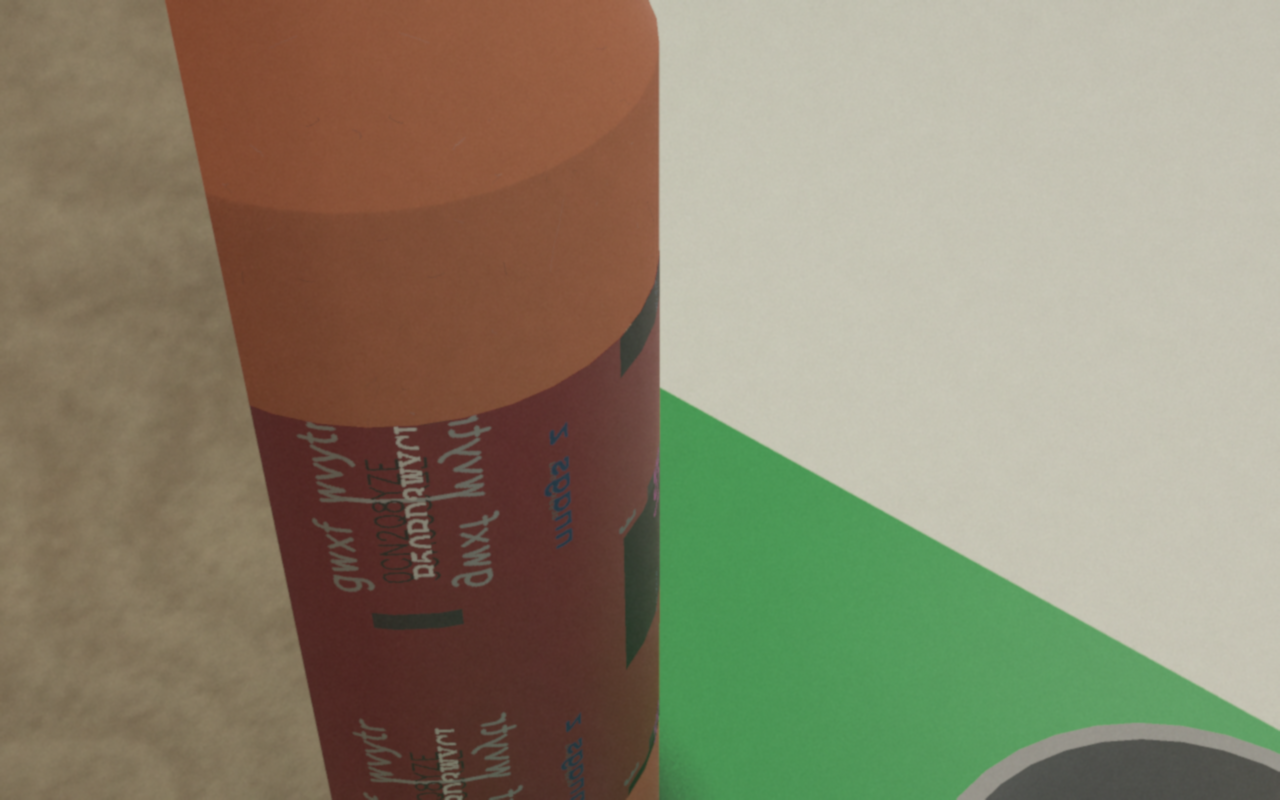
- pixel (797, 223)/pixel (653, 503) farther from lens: Pixel (797, 223)
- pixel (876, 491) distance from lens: 1.496 m
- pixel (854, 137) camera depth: 1.863 m
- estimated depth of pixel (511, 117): 0.221 m
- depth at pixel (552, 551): 0.271 m
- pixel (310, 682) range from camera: 0.287 m
